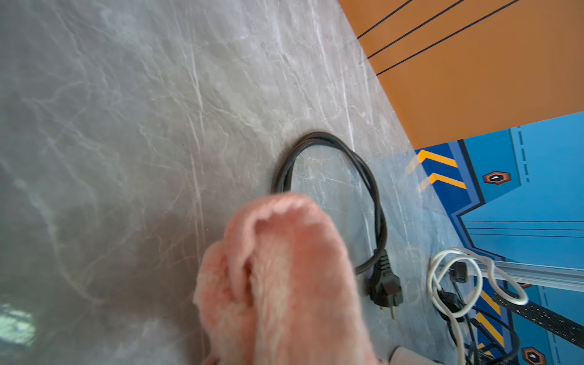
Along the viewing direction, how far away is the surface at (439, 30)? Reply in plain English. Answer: The range from the camera to the surface at (439, 30) is 12.0 in.
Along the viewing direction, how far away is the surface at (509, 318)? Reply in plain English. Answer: The range from the camera to the surface at (509, 318) is 24.9 in.
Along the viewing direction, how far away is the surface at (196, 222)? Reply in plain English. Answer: The range from the camera to the surface at (196, 222) is 5.3 in.
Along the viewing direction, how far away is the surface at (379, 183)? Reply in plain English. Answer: The range from the camera to the surface at (379, 183) is 12.3 in.
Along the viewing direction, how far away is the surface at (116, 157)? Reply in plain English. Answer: The range from the camera to the surface at (116, 157) is 4.4 in.
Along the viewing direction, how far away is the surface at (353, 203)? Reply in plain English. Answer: The range from the camera to the surface at (353, 203) is 10.2 in.
